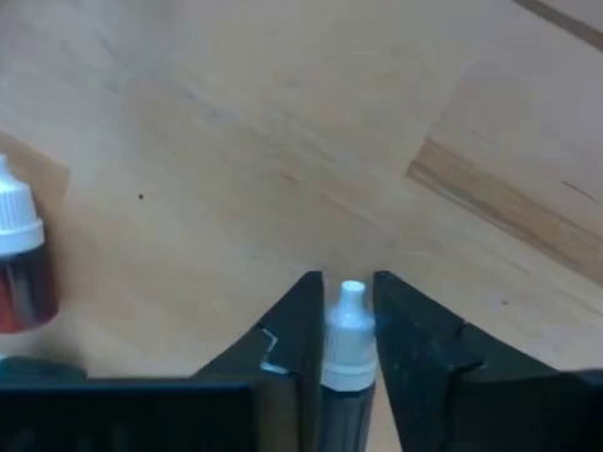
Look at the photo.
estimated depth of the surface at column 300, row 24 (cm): 9.3
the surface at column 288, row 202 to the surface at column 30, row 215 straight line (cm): 7.1
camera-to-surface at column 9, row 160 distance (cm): 12.0
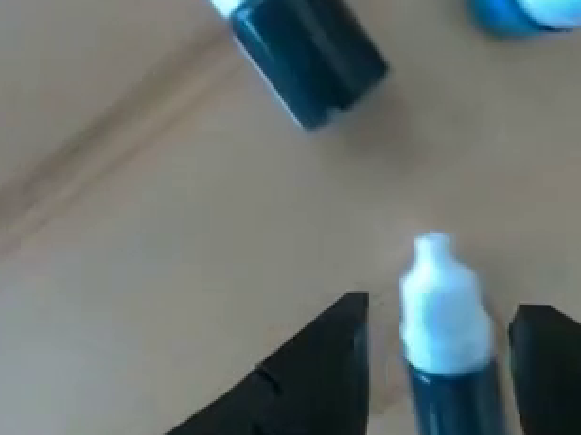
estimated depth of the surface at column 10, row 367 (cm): 10.8
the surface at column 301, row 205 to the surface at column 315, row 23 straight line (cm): 3.0
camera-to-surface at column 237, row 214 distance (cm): 10.5
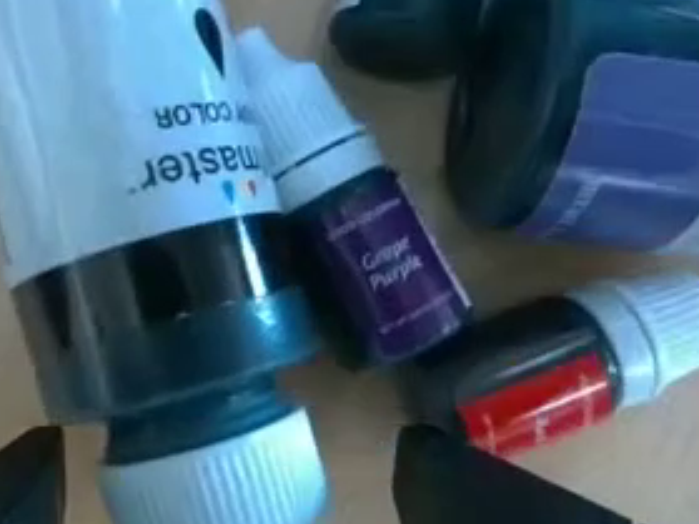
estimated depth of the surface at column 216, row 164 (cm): 8.7
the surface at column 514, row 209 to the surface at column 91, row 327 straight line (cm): 5.6
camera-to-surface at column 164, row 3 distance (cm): 8.6
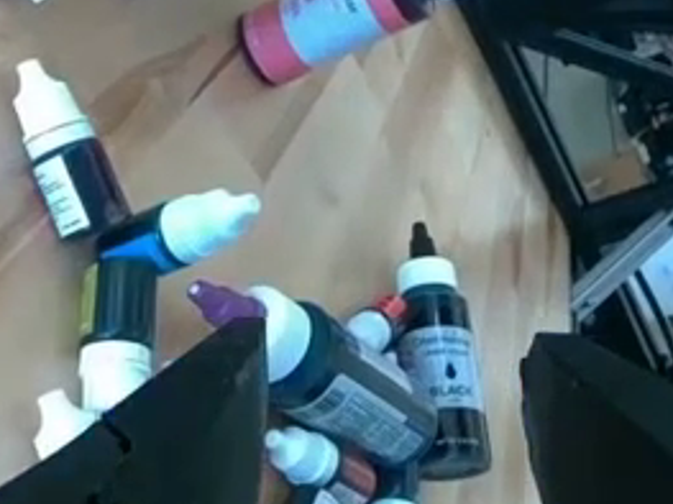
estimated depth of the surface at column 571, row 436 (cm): 9.1
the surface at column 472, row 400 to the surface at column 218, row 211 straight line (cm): 13.9
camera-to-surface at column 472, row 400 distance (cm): 28.5
